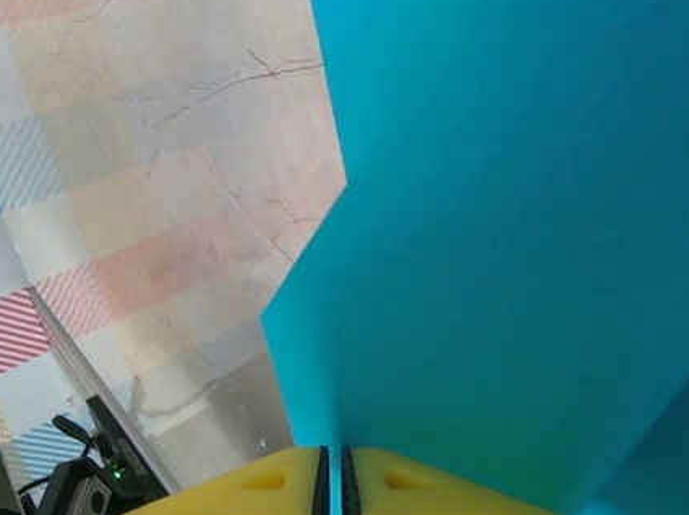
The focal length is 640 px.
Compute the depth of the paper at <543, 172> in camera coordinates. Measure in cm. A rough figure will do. About 6 centimetres
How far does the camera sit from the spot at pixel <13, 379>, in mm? About 695 millimetres
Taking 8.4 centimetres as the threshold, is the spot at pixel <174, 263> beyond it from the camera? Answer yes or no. Yes
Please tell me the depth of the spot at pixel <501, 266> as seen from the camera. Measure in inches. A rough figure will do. About 3 inches
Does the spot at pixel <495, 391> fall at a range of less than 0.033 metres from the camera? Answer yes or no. No
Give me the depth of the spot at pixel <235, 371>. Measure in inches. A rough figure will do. About 8 inches
